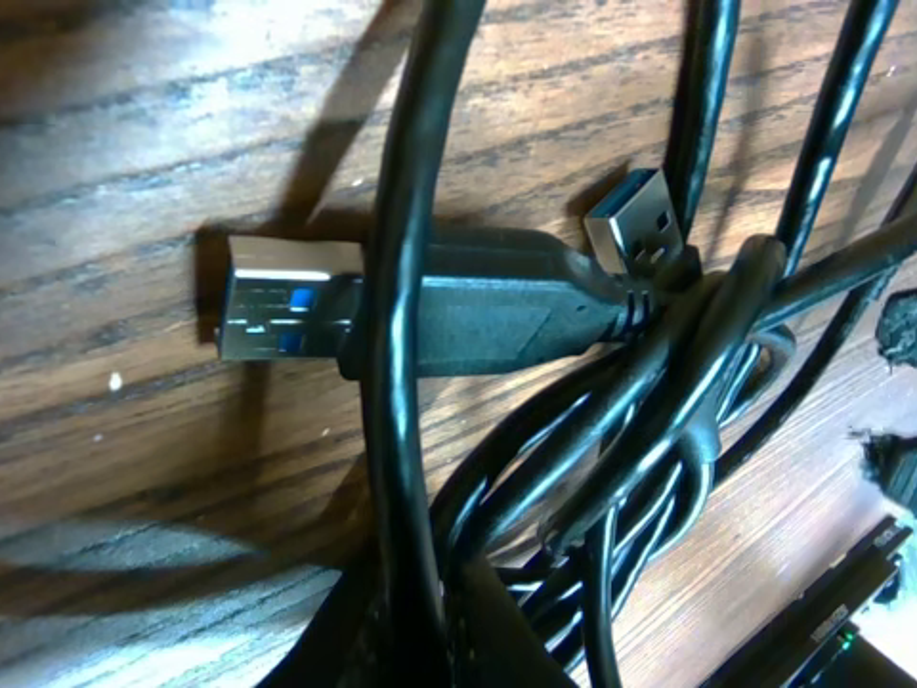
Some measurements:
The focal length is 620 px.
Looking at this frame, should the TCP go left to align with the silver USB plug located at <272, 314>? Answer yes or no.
Yes.
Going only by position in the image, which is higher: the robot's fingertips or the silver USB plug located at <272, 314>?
The silver USB plug located at <272, 314>.
